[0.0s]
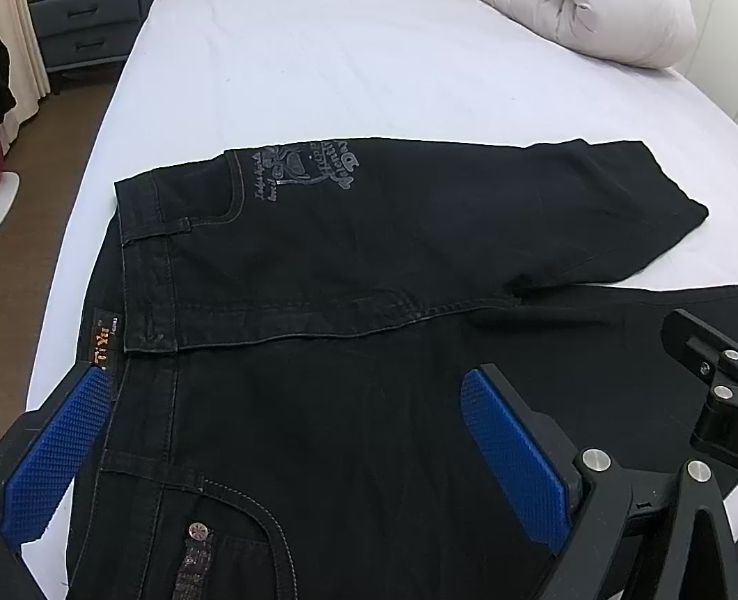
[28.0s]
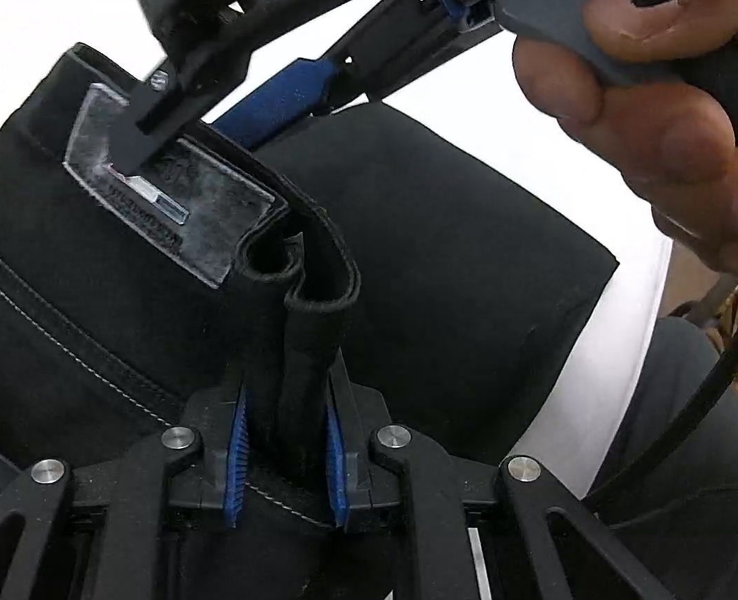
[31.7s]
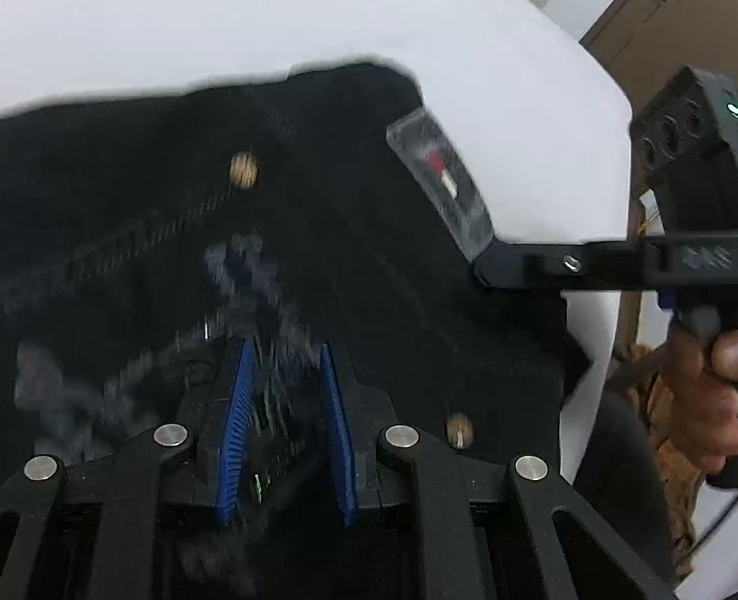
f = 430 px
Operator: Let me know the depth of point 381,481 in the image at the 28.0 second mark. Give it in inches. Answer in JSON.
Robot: {"answer_in": 3.0}
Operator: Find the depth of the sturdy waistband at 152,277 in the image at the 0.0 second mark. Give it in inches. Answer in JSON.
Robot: {"answer_in": 11.3}
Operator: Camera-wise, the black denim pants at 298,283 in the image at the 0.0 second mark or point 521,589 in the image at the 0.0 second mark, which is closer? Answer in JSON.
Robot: {"answer": "point 521,589 in the image at the 0.0 second mark"}
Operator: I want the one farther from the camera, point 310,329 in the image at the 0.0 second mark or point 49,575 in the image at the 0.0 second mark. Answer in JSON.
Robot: {"answer": "point 310,329 in the image at the 0.0 second mark"}
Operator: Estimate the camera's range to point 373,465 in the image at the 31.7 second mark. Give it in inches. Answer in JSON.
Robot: {"answer_in": 3.2}
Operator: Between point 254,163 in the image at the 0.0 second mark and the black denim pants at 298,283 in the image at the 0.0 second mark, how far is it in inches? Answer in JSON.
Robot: {"answer_in": 5.3}
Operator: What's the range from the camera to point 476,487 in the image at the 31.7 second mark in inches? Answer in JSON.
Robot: {"answer_in": 3.2}
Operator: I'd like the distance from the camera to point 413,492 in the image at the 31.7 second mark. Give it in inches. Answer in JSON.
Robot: {"answer_in": 2.9}
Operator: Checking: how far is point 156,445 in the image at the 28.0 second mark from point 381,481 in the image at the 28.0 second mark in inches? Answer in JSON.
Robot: {"answer_in": 1.6}
